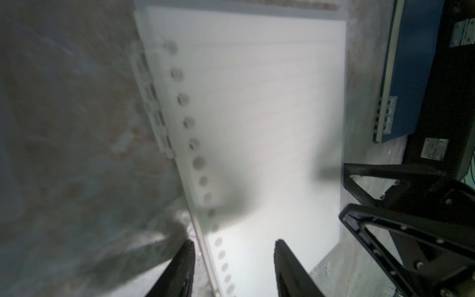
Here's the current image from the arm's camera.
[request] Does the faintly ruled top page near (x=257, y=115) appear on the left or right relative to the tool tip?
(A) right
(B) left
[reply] A
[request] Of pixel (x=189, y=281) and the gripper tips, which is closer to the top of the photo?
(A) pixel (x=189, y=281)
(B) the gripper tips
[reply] B
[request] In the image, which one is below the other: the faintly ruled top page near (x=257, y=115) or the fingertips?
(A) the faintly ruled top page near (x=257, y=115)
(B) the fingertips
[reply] B
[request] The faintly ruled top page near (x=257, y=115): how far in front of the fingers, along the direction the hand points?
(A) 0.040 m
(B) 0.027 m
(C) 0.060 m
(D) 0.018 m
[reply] A
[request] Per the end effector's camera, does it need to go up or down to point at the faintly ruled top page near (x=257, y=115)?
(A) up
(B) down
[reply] A
